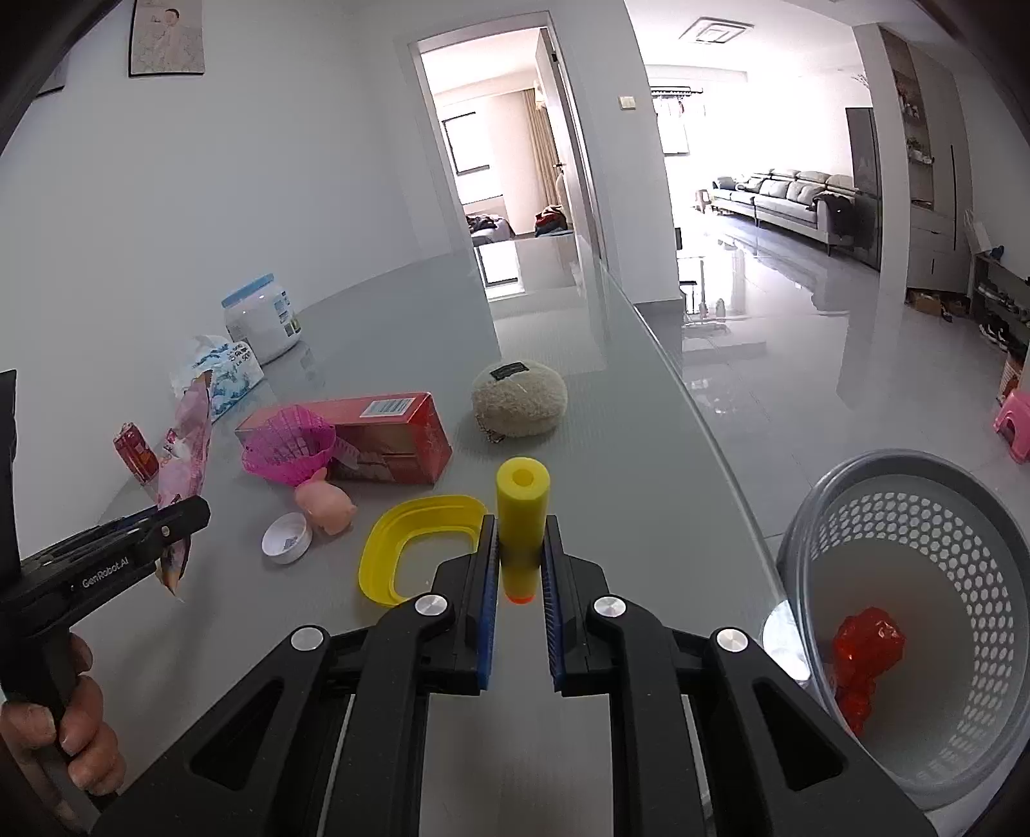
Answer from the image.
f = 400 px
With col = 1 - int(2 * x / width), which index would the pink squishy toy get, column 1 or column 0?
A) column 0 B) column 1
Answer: B
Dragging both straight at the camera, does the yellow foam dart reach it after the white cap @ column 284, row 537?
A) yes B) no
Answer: B
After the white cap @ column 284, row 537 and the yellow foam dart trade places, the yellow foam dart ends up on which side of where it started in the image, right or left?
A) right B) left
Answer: B
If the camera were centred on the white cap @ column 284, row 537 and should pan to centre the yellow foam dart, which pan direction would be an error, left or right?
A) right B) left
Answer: B
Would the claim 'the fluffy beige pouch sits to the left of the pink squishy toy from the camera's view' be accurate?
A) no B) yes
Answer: A
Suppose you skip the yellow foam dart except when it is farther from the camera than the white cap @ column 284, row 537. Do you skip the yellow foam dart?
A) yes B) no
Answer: A
